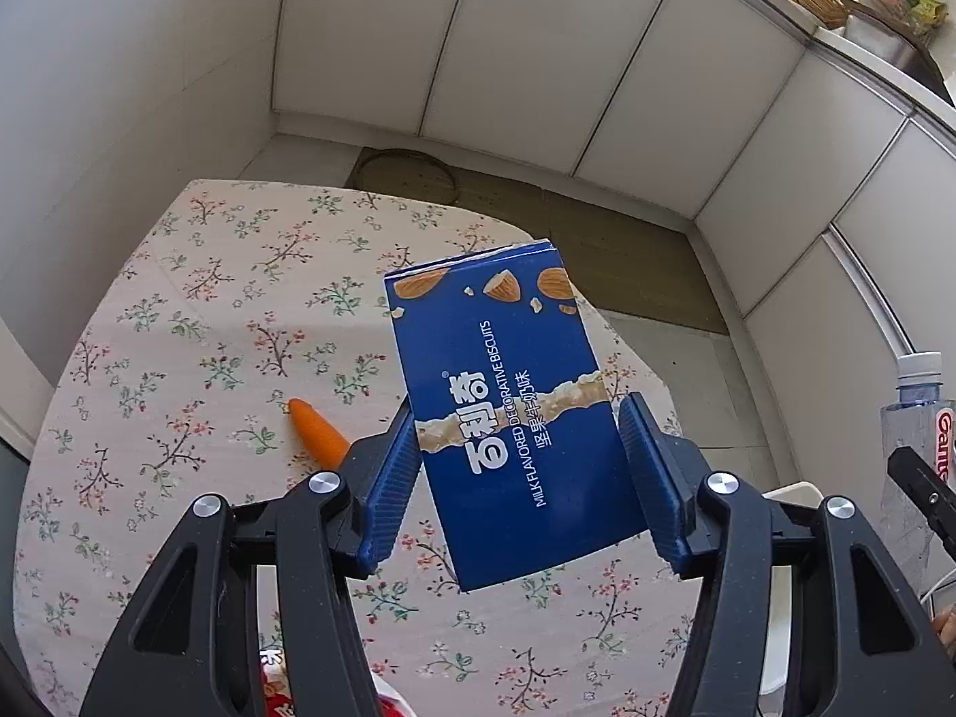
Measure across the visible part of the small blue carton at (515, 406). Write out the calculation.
Physical size: about 5.3 cm
Edges: (418, 435), (604, 381)
Apparent size = sqrt((604 - 418)^2 + (435 - 381)^2) = 194 px
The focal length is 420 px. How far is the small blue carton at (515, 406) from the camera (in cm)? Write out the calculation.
Depth = focal length * physical size / apparent size = 420 * 5.3 / 194 = 11.5 cm
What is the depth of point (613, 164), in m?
1.03
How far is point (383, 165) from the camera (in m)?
0.95
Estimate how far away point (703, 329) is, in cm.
97.4
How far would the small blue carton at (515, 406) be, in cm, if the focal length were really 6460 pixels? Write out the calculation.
Depth = focal length * physical size / apparent size = 6460 * 5.3 / 194 = 176.5 cm
